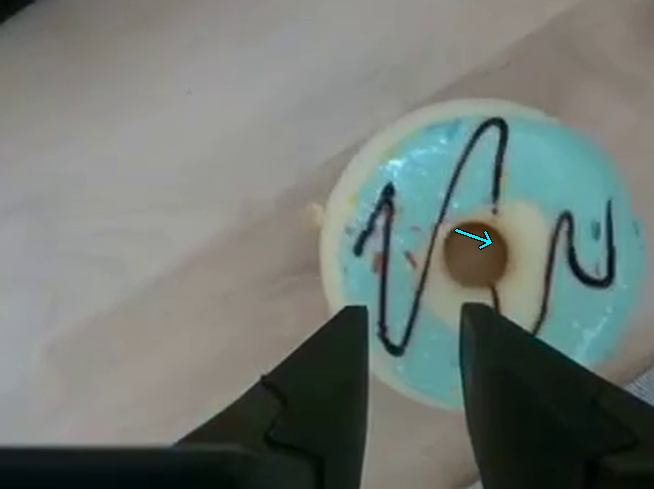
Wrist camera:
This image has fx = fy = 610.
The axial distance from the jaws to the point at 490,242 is 0.056 m.
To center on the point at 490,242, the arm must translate right.
